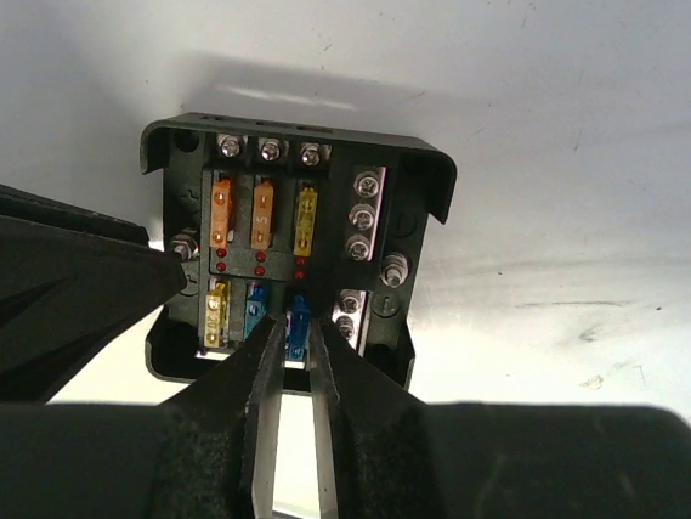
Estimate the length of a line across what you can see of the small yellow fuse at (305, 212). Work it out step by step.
True size ≈ 2.2 cm
Opposite edges: (301, 256), (308, 187)
Size in pixels = sqrt((308 - 301)^2 + (256 - 187)^2) = 69 px
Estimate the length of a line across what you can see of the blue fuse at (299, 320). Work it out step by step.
True size ≈ 2.2 cm
Opposite edges: (295, 360), (302, 296)
Size in pixels = sqrt((302 - 295)^2 + (360 - 296)^2) = 64 px
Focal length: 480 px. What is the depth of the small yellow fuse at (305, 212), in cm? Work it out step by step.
Distance = focal length * true size / size in pixels = 480 * 2.2 / 69 = 15.3 cm
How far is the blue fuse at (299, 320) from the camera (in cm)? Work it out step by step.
Distance = focal length * true size / size in pixels = 480 * 2.2 / 64 = 16.5 cm
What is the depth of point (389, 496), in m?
0.046
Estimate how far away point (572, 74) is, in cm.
15.2
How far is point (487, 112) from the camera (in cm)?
15.8
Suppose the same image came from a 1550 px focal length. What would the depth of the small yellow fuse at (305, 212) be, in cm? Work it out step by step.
Distance = focal length * true size / size in pixels = 1550 * 2.2 / 69 = 49.4 cm
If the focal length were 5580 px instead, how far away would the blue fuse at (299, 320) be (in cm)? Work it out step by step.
Distance = focal length * true size / size in pixels = 5580 * 2.2 / 64 = 191.8 cm
